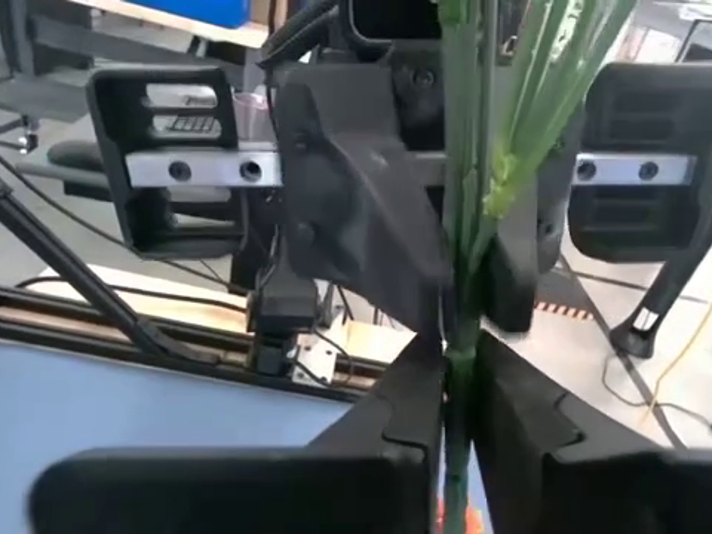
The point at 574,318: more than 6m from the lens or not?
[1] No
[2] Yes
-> [1] No
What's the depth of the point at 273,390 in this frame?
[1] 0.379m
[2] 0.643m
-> [2] 0.643m
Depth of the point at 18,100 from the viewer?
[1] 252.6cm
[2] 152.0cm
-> [1] 252.6cm
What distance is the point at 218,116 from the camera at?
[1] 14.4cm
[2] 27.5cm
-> [1] 14.4cm
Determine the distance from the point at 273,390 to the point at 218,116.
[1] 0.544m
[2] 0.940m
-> [1] 0.544m
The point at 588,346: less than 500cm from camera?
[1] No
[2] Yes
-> [2] Yes
